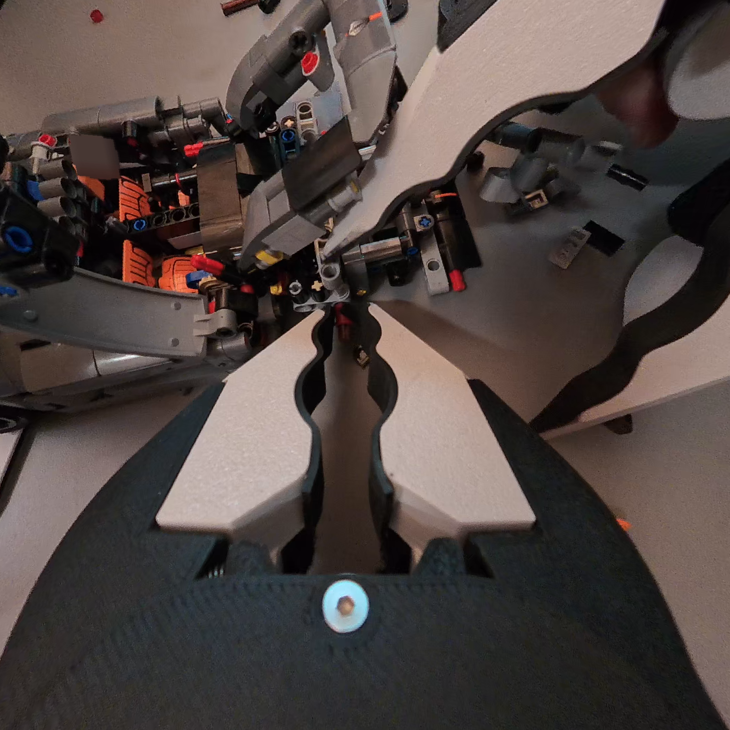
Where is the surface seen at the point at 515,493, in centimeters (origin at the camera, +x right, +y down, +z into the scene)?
(2.7, 2.3, 7.0)

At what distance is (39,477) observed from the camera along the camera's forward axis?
16.5 centimetres

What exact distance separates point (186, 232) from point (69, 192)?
0.125 feet

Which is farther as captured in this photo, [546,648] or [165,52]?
[165,52]

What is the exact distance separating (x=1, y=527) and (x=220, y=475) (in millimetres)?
169

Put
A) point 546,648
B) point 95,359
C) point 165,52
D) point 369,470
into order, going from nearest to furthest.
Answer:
point 546,648, point 95,359, point 369,470, point 165,52

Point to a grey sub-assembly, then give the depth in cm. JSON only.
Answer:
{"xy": [524, 177], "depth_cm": 14.0}

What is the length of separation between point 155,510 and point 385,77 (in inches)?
4.15

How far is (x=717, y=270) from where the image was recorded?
9.2 centimetres

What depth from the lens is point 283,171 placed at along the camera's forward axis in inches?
4.02

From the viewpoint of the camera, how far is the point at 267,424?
82mm

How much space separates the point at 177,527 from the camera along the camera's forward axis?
63 millimetres

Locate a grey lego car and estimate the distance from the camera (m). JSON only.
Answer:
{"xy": [96, 322], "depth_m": 0.104}

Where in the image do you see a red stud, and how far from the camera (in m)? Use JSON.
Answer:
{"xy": [96, 15], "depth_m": 0.236}

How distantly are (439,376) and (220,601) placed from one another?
0.220 ft

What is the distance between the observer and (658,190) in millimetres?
160

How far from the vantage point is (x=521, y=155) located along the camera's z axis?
0.139m

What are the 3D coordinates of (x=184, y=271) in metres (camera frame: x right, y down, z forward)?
(-0.070, -0.036, 0.139)

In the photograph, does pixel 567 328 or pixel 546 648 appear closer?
pixel 546 648

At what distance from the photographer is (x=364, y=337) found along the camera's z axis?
4.93 inches
